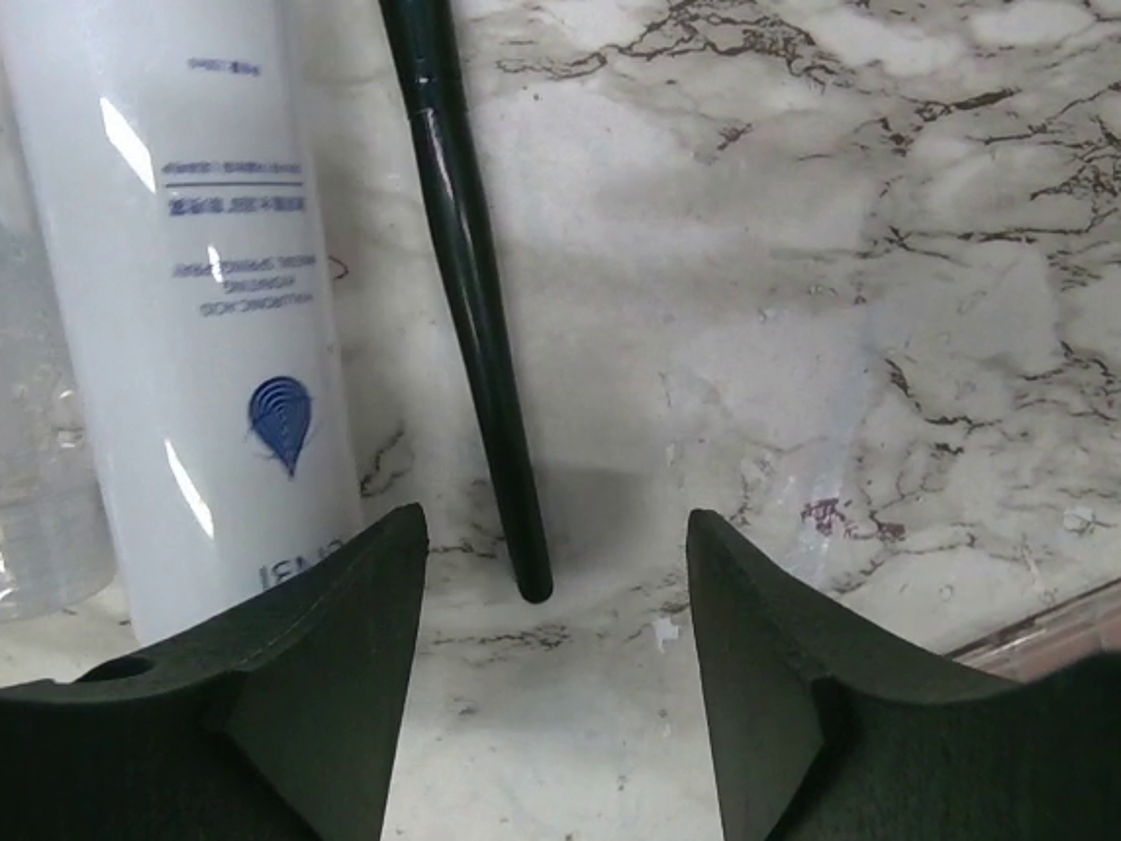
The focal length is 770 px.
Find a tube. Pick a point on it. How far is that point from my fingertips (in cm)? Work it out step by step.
Where the fingertips would meet: at (555, 526), depth ≈ 14.9 cm
Tube: at (146, 55), depth ≈ 10.9 cm
Forward = object depth - fingertip depth = 10.9 - 14.9 = -4.0 cm
Right of the fingertips ≈ -5.7 cm
Down from the fingertips ≈ -7.2 cm
Straight-line distance = √(forward² + right² + down²) = √((-4.0)² + (-5.7)² + (-7.2)²) = 10.0 cm
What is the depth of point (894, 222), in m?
0.162
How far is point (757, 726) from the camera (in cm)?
8.9
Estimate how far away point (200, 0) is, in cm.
10.9
